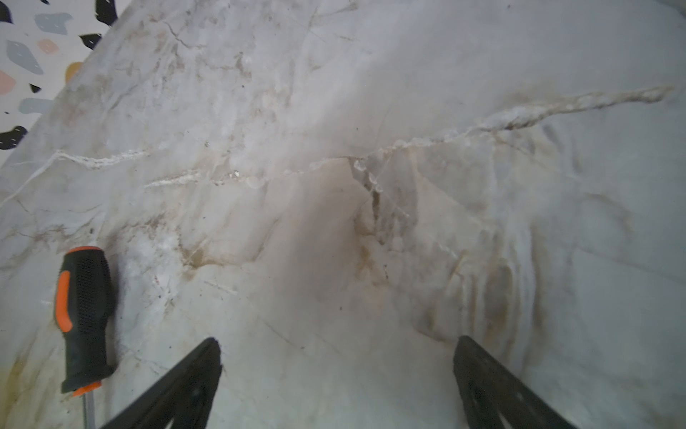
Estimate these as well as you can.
**How much do the fingers need to go left or right to get in line with the screwdriver at 84,302? [meters]**
0.184 m to the left

**Project the fingertip-to-screwdriver at 84,302 vector onto the approach axis: how long is it? [meters]**
roughly 0.069 m

